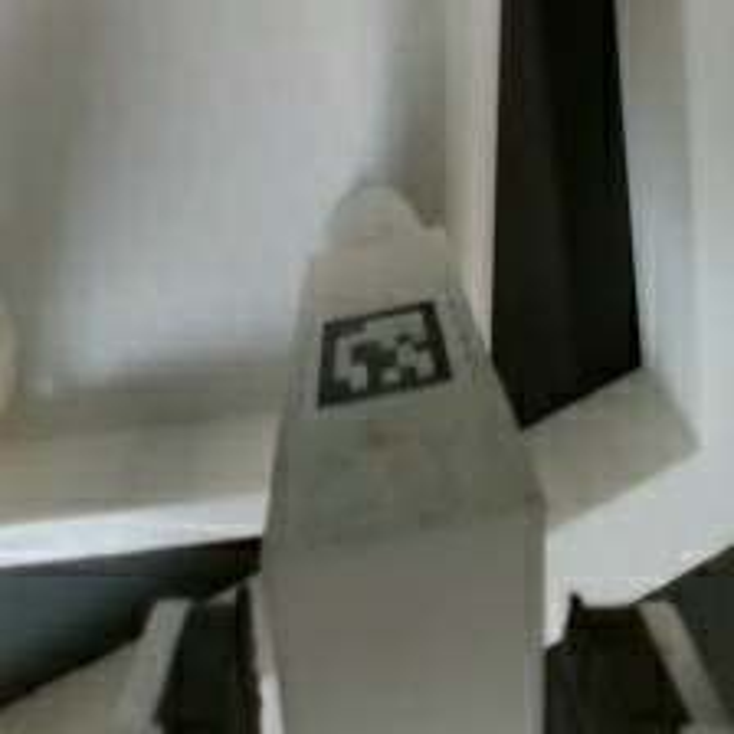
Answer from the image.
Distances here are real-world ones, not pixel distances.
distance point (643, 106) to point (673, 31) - 18 mm
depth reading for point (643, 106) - 129 mm
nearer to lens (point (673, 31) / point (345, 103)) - point (673, 31)
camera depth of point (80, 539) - 134 mm
